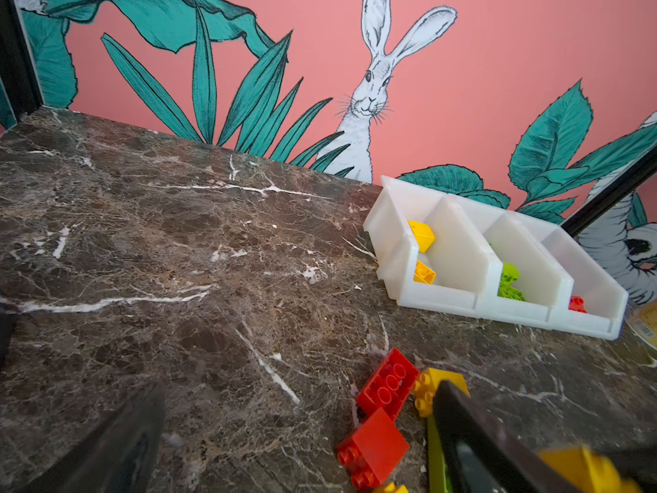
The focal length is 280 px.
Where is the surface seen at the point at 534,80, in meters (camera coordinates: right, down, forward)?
(0.370, -0.284, 0.541)

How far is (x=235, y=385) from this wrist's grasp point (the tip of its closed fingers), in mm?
162

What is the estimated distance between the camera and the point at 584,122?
624mm

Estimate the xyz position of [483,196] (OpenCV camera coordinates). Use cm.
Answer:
(36.7, -11.4, 71.0)

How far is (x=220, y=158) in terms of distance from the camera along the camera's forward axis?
0.436 meters

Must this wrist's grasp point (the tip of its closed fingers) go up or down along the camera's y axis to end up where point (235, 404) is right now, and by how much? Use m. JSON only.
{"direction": "down", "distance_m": 0.072}

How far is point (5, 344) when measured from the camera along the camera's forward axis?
0.176 metres

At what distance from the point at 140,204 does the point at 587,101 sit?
81.0 centimetres

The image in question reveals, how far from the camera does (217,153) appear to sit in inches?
17.39

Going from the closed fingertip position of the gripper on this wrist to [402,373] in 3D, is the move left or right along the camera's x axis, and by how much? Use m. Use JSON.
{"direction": "right", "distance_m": 0.080}

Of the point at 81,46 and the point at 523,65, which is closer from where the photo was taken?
the point at 81,46

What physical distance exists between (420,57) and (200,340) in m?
0.514

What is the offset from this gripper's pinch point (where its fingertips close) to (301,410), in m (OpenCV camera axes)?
(-0.013, 0.083, 0.143)

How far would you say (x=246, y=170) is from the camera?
0.442 metres

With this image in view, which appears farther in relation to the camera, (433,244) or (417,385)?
(433,244)

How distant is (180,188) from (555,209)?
890mm

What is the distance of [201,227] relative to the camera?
326mm

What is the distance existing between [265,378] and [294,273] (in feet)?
0.402

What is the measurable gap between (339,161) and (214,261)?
0.355 m

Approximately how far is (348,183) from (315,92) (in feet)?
0.531

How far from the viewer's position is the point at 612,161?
708 millimetres

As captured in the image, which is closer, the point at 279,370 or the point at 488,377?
the point at 279,370

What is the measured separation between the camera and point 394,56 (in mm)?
463

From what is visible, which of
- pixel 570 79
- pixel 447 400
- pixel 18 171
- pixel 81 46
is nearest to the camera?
pixel 447 400

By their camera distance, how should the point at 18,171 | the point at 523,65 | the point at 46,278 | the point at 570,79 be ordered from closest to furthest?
the point at 46,278, the point at 18,171, the point at 523,65, the point at 570,79

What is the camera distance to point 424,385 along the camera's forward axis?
10.93 inches

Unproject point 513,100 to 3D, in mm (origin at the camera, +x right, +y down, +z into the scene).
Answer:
(346, -259, 560)
